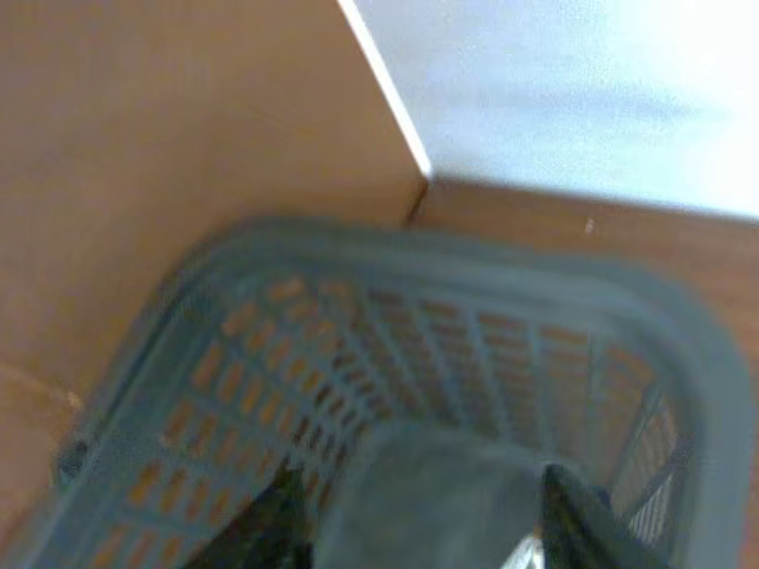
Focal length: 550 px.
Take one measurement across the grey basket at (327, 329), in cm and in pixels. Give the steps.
Physical size ~ 31.1 cm
Edge pixels: (85, 413), (755, 409)
Apparent size = sqrt((755 - 85)**2 + (413 - 409)**2) = 670 px
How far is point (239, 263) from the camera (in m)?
0.308
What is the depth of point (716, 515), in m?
0.187
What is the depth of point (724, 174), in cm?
52.2
